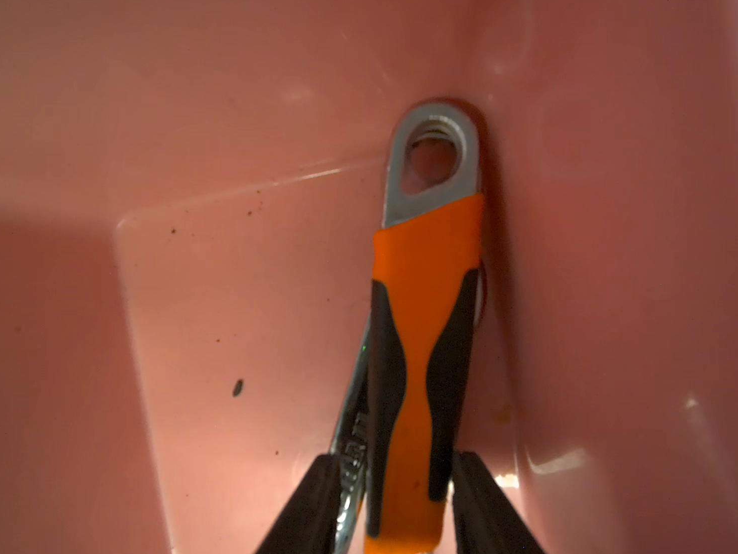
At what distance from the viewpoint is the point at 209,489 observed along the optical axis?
131 millimetres

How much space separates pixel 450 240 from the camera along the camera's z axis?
91 mm

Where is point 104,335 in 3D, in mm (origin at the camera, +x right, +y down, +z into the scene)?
(-93, 19, 119)

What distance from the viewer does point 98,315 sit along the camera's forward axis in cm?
11.8

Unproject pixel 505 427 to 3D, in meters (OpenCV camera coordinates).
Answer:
(0.047, 0.048, 0.115)

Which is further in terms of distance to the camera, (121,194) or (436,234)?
(121,194)

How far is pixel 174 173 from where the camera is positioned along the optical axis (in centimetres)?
10.7

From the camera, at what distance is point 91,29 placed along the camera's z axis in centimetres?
6.0

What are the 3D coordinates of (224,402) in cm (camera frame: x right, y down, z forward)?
(-5.4, 4.5, 12.8)

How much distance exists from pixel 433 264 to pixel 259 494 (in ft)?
0.350

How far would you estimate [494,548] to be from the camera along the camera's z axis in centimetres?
6.0

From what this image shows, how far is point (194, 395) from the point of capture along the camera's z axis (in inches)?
5.10

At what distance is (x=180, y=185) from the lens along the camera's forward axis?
11.4 cm

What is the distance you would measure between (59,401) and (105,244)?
5.0 cm

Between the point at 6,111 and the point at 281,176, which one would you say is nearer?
the point at 6,111

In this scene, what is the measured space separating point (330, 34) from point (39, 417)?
0.126 m

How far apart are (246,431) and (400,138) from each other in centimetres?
11.1

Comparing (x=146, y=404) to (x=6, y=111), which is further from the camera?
(x=146, y=404)

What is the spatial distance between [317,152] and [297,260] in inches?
1.40

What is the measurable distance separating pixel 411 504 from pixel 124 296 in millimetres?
121

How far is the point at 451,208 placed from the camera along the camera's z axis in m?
0.092
